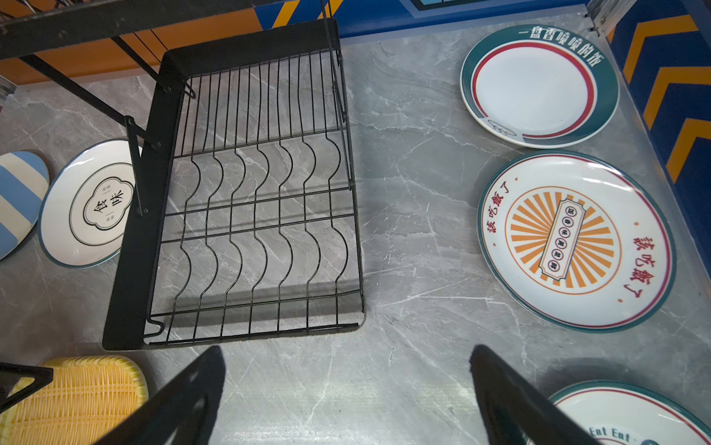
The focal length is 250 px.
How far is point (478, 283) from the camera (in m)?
0.308
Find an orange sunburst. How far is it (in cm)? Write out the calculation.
Location: (575, 240)
Opposite edges: (532, 278), (593, 202)
Span in the image = sqrt((593 - 532)**2 + (278 - 202)**2) = 97 px
Real span ~ 12.3 cm
Distance = focal length * real span / span in the image = 250 * 12.3 / 97 = 31.7 cm
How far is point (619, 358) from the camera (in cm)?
27.1
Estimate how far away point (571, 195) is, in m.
0.319
